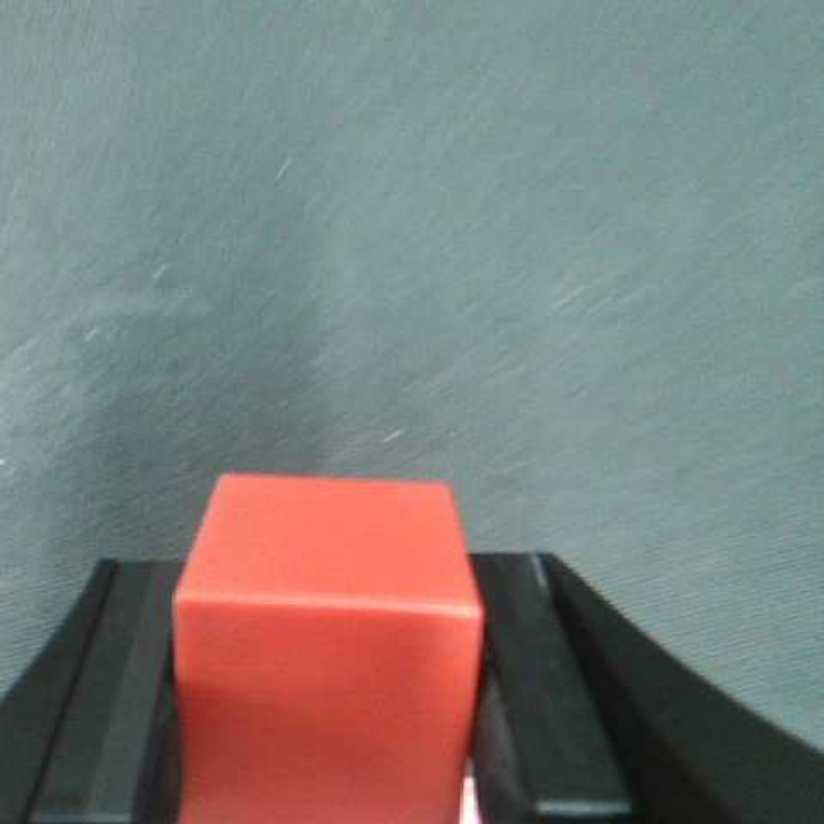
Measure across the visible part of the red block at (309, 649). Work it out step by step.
Physical size ≈ 3.2 cm
Opposite edges: (175, 649), (479, 649)
Size in pixels = 479 - 175 = 304 px
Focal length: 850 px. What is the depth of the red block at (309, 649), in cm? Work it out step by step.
Distance from the camera = focal length * physical size / size in pixels = 850 * 3.2 / 304 = 8.9 cm
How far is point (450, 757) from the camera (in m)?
0.096
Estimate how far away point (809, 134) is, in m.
0.284
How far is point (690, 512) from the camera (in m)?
0.252
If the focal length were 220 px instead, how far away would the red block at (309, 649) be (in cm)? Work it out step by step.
Distance from the camera = focal length * physical size / size in pixels = 220 * 3.2 / 304 = 2.3 cm
